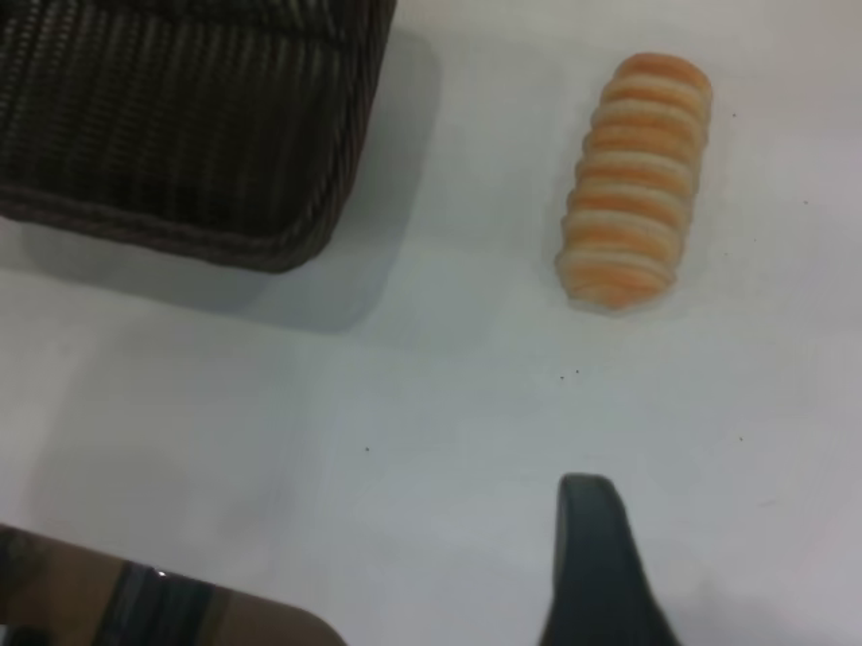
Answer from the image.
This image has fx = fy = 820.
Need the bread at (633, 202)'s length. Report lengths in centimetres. about 14.3 cm
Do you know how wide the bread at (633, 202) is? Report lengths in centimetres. about 6.4 cm
